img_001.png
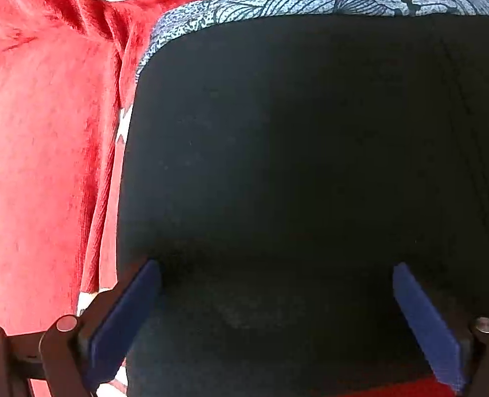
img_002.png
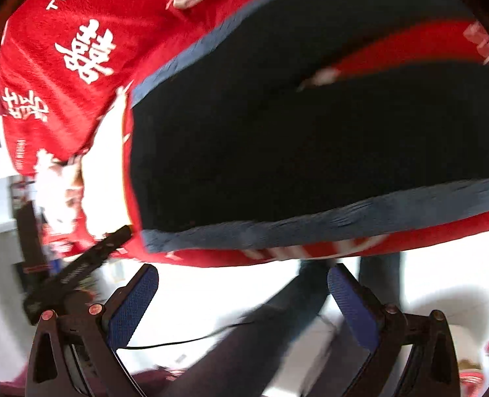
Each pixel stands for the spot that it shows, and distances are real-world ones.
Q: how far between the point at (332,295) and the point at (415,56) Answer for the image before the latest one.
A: 106 mm
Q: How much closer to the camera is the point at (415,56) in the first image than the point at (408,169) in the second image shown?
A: 26 mm
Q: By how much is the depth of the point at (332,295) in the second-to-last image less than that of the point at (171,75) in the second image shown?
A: 201 mm
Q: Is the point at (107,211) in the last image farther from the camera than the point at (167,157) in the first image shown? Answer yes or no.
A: Yes
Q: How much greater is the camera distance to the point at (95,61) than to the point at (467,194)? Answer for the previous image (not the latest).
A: 178 mm
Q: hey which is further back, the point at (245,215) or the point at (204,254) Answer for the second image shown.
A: The point at (204,254)
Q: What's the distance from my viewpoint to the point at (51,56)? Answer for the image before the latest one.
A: 285 mm
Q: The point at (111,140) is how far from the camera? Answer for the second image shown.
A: 470 mm
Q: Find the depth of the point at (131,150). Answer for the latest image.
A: 362 mm
